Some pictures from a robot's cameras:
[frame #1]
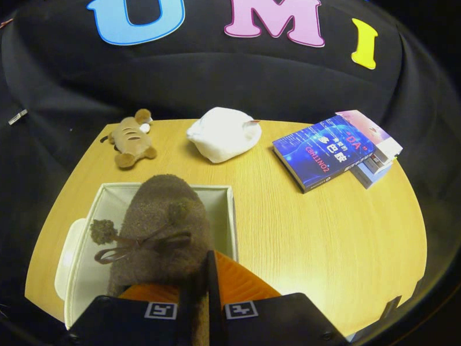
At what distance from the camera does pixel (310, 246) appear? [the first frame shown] 34.5 cm.
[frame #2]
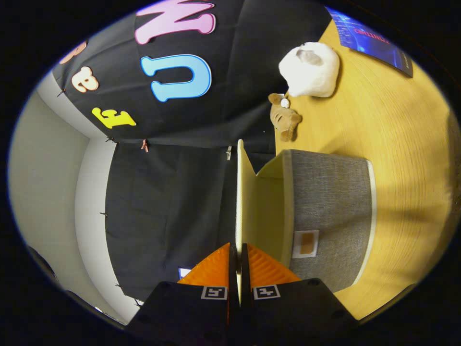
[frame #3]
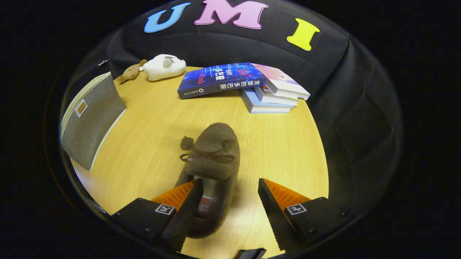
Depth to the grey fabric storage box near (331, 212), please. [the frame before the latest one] 16.0 cm.
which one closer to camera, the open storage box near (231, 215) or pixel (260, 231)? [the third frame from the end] The open storage box near (231, 215).
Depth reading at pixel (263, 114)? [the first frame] 70.9 cm.
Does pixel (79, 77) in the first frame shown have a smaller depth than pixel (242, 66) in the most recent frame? No.
